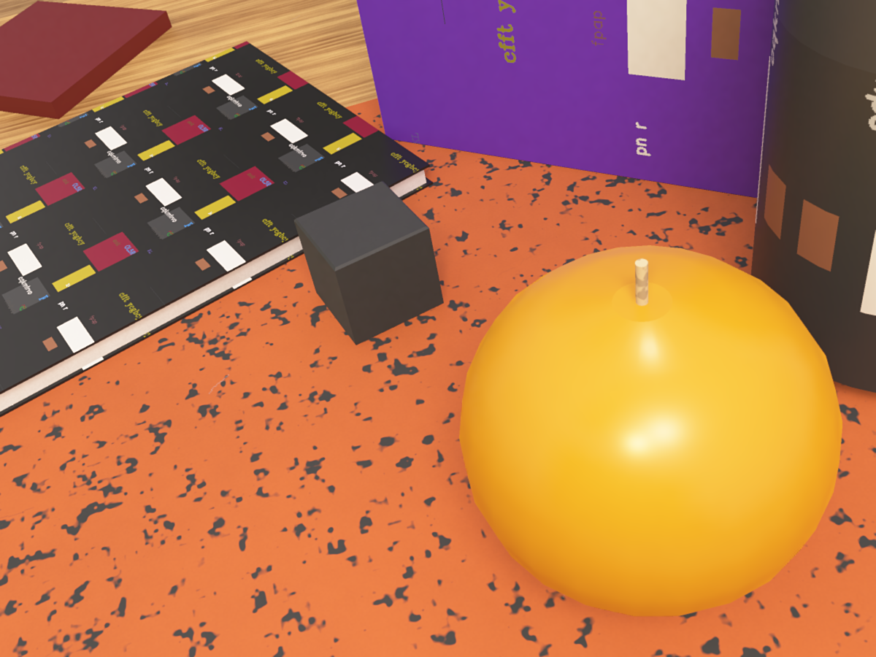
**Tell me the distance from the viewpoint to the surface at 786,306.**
It's 21.2 cm away.

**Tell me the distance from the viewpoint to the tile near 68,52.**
It's 49.3 cm away.

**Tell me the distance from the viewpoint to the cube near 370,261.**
It's 30.1 cm away.

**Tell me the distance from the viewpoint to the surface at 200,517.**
It's 27.7 cm away.

